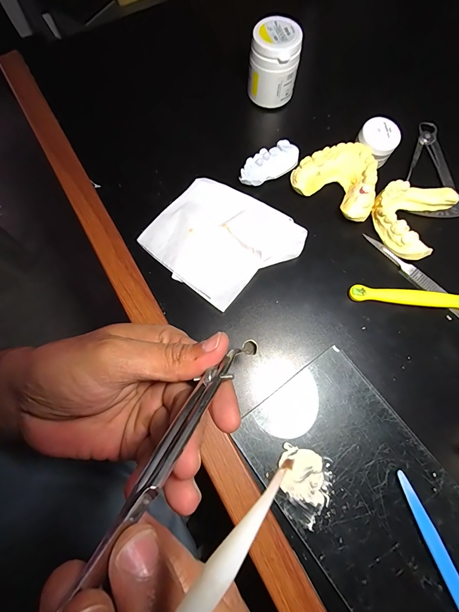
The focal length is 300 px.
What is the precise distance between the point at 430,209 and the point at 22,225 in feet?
4.465

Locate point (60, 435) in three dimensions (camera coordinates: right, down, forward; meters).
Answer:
(-0.094, 0.072, 0.169)

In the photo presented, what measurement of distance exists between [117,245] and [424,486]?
280 millimetres

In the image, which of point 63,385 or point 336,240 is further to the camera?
point 336,240

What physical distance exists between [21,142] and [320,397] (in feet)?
5.768

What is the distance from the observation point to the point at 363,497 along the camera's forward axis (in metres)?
0.197

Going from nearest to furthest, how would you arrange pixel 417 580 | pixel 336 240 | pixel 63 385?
pixel 63 385
pixel 417 580
pixel 336 240

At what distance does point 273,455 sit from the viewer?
0.202 meters

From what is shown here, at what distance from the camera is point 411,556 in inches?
7.34

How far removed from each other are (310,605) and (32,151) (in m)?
1.822

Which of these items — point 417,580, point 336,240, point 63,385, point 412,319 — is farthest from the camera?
point 336,240

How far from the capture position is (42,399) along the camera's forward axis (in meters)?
0.153

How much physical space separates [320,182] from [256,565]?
11.21 inches

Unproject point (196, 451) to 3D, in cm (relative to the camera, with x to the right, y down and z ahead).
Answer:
(-1.3, 5.7, 11.9)

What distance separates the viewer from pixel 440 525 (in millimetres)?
190

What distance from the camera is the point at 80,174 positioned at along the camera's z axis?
10.48 inches

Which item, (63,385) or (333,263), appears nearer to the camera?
(63,385)

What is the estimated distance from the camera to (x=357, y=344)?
9.02 inches

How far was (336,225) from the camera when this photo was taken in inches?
10.34

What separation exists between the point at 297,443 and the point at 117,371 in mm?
129

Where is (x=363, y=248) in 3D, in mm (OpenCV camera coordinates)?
(113, -49, 256)

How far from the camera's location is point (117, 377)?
0.497 ft
